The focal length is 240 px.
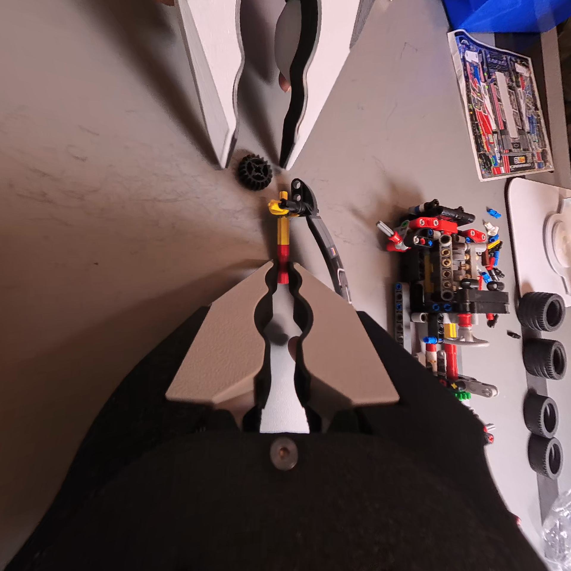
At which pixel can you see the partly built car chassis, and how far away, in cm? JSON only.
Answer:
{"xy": [445, 278], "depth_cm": 17.4}

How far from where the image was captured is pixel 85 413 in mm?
110

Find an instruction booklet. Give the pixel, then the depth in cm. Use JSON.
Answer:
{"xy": [503, 108], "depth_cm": 29.8}

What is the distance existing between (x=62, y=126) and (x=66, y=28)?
51 mm

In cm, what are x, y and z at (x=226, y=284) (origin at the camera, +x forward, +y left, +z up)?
(14.2, 3.5, 0.1)

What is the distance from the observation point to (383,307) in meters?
0.192

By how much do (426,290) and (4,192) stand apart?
0.834 ft

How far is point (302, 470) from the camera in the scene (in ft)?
0.155

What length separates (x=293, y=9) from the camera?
123 millimetres

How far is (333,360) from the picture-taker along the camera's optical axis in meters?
0.074

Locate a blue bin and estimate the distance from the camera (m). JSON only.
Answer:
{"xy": [506, 14], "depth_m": 0.263}

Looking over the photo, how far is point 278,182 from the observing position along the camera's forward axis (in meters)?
0.161

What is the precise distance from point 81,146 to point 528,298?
0.412 m

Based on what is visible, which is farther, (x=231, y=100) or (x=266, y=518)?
(x=231, y=100)

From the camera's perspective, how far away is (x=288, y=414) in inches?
5.98

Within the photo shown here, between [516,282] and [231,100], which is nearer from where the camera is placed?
[231,100]

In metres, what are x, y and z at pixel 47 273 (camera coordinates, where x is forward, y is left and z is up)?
(0.109, 0.108, 0.006)

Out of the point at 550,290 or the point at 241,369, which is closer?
the point at 241,369

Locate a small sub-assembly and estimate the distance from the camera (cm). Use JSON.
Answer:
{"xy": [283, 235], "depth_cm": 14.5}

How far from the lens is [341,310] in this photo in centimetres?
9.5

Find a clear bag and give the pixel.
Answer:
(559, 531)

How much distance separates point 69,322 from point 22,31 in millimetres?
136
